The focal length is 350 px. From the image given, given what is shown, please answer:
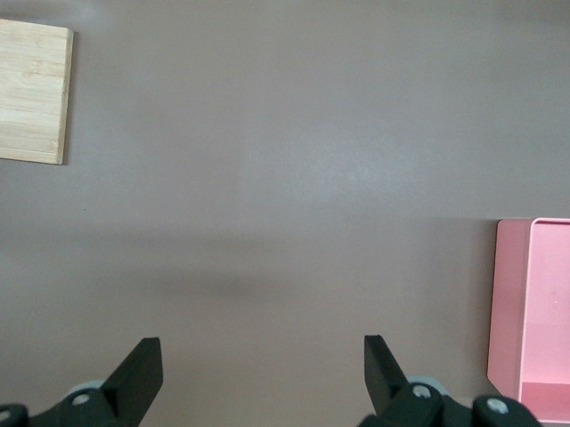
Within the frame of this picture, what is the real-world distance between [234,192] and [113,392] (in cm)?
51.7

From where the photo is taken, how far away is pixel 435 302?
624 millimetres

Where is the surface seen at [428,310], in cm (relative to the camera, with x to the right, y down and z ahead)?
(25.8, 17.4, 62.5)

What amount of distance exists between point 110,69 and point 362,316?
24.99 inches

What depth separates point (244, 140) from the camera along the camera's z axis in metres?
0.61

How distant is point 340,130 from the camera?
2.006 feet

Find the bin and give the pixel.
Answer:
(509, 311)

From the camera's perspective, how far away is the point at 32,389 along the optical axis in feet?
2.10

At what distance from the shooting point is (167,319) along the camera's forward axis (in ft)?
2.07

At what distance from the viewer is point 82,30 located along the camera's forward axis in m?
0.61

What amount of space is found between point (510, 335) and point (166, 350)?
1.953ft

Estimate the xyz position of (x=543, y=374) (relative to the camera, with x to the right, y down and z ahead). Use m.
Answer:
(0.469, 0.293, 0.624)

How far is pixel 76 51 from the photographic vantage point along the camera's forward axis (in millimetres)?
609

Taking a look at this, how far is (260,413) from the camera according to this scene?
638 mm

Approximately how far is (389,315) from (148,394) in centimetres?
56.0
